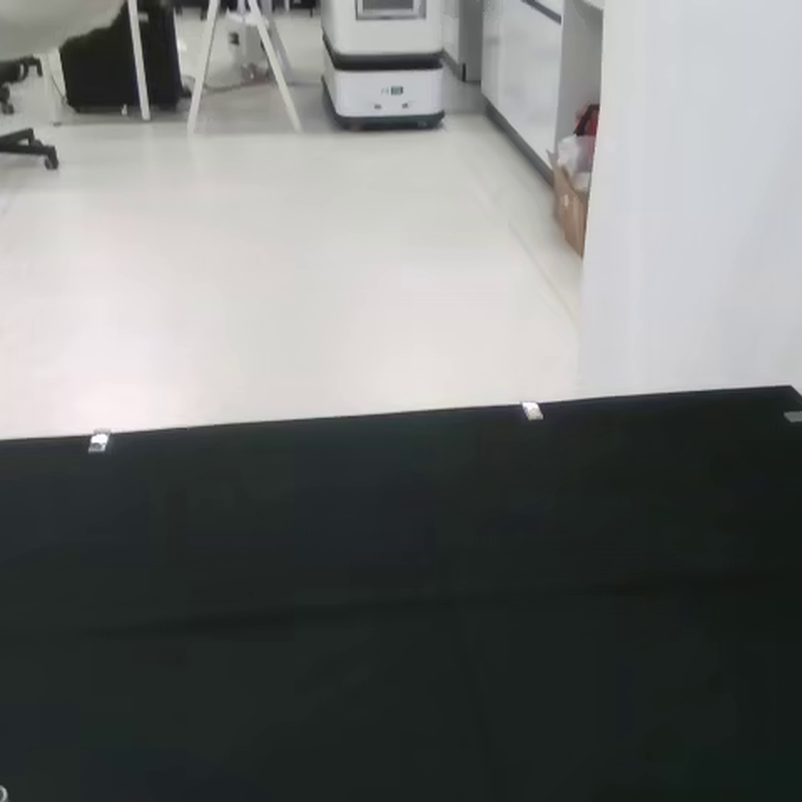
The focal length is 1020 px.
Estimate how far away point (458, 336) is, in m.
2.924
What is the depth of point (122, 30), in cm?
474.2
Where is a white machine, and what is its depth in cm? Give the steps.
Location: (380, 42)
Edges: (324, 63), (441, 63)
Apparent span = 441 - 324 = 117 px
Real span ≈ 52.9 cm
Distance = focal length * real span / apparent span = 1020 * 52.9 / 117 = 461.2 cm
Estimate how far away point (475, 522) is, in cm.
101.6
